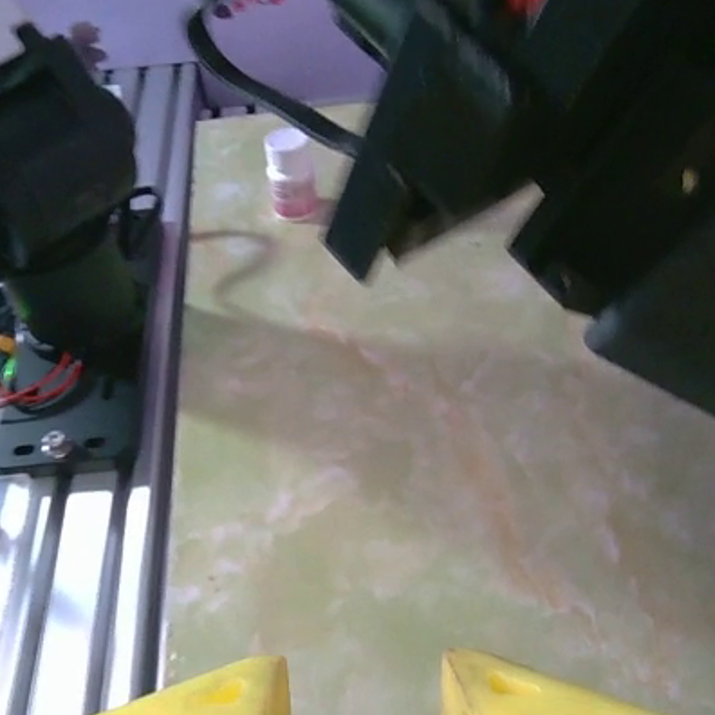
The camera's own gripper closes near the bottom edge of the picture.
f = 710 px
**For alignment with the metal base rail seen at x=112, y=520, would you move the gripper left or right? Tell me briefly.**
That's left.

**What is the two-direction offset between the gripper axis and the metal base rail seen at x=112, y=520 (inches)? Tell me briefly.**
Shift 4.4 inches to the left and 4.3 inches down.

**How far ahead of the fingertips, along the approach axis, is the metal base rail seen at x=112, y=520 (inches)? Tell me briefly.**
8.1 inches or so.

